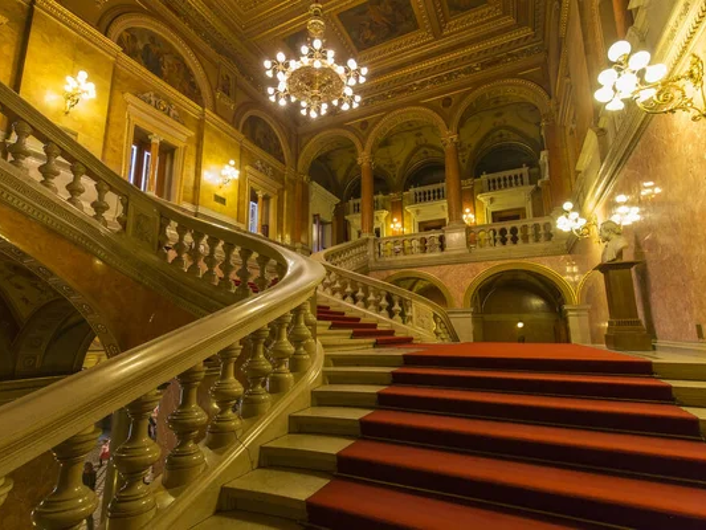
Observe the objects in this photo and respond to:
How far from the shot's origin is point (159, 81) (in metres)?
8.45

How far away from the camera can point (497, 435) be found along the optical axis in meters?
2.06

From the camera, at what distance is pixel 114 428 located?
10.6ft

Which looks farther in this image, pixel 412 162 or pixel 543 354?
pixel 412 162

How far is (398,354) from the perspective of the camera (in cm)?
336

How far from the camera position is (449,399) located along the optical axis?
2.47 meters

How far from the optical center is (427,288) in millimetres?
13170

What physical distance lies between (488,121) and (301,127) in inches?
275

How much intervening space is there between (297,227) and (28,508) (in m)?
9.67

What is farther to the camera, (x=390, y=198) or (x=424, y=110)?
(x=390, y=198)

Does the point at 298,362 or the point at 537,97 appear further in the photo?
the point at 537,97

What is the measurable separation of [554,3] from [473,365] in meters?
9.61

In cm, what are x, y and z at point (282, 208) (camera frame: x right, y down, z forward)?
(-240, -191, 1249)

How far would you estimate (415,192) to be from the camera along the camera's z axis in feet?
53.3

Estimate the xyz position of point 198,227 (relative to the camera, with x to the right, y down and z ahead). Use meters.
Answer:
(-1.75, -0.43, 4.10)

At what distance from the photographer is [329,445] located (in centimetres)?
218

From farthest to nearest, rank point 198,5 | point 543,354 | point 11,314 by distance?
point 198,5
point 11,314
point 543,354

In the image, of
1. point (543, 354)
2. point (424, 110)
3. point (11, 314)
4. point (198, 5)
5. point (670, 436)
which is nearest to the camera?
point (670, 436)

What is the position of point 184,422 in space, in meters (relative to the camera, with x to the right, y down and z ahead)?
(-0.77, 0.71, 1.65)

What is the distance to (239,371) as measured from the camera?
12.4 ft

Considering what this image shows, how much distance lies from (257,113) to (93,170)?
879 centimetres

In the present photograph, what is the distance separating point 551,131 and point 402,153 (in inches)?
275

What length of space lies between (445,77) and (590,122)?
251 inches
